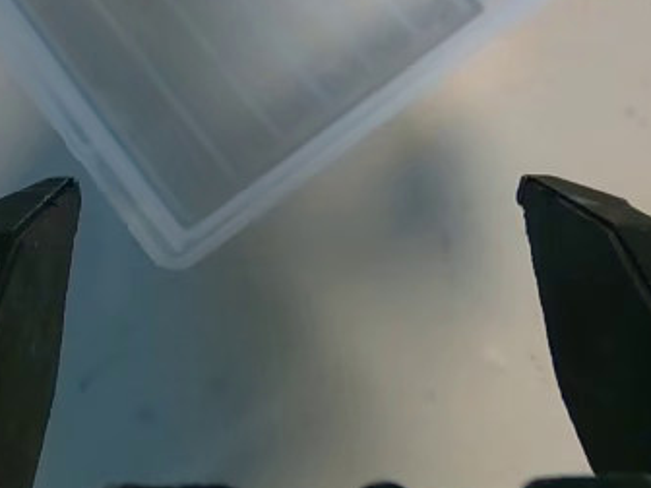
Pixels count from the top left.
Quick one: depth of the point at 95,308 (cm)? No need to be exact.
Maybe 17 cm.
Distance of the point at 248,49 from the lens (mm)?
About 184 mm.
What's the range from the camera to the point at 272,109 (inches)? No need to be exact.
It's roughly 7 in from the lens.
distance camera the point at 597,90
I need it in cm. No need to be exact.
The point at 597,90 sits about 19 cm away.
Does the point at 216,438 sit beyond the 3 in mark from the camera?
Yes
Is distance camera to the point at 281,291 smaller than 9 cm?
No
